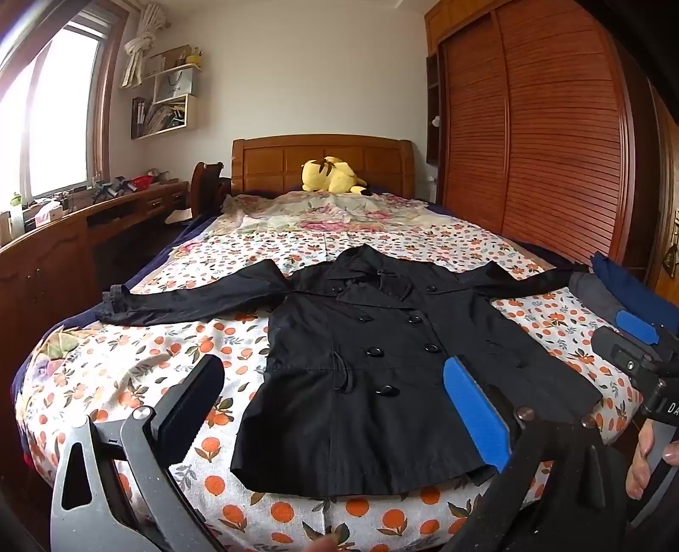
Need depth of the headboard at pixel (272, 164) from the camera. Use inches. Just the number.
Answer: 70.5
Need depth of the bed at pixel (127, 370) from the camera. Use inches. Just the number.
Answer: 11.5
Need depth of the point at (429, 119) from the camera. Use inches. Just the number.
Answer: 70.0
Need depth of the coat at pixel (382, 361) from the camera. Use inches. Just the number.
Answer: 13.8
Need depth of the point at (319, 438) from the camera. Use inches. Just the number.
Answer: 8.9
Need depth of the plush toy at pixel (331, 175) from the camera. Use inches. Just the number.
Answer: 65.1
